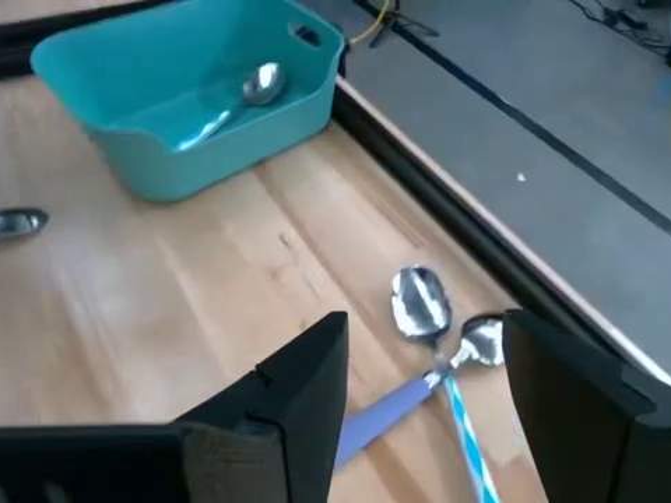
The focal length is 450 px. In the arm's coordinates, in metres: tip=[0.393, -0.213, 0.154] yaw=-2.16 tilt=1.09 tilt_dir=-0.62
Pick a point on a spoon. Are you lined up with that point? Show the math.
Spoon: pixel (263, 84)
Going straight down, the gripper lands at: (386, 502)
Offset right in the image ~ -0.119 m
Offset up in the image ~ 0.339 m
Image right, in the arm's axes = (cos(yaw), sin(yaw)) = (cos(-2.16), sin(-2.16)) = (-0.556, -0.831)
Image up, in the arm's axes = (-sin(yaw), cos(yaw)) = (0.831, -0.556)
Move = offset right * image right + offset up * image up = -0.119 * (-0.556, -0.831) + 0.339 * (0.831, -0.556) = (0.348, -0.090) m
Goal = tip + move = (0.393, -0.213) + (0.348, -0.090) = (0.741, -0.303) m
Length of the move = sqrt(0.348**2 + (-0.090)**2) = 0.359 m
Lined up (within 0.02 m)? 0.359 >= 0.02, so no
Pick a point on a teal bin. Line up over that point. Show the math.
Teal bin: pixel (146, 70)
Going straight down, the gripper lands at: (386, 502)
Offset right in the image ~ -0.218 m
Offset up in the image ~ 0.325 m
Image right, in the arm's axes = (cos(yaw), sin(yaw)) = (cos(-2.16), sin(-2.16)) = (-0.556, -0.831)
Image up, in the arm's axes = (-sin(yaw), cos(yaw)) = (0.831, -0.556)
Move = offset right * image right + offset up * image up = -0.218 * (-0.556, -0.831) + 0.325 * (0.831, -0.556) = (0.391, 0.000) m
Goal = tip + move = (0.393, -0.213) + (0.391, 0.000) = (0.784, -0.213) m
Length of the move = sqrt(0.391**2 + 0.000**2) = 0.391 m
Lined up to begin with (within 0.02 m)? 0.391 >= 0.02, so no
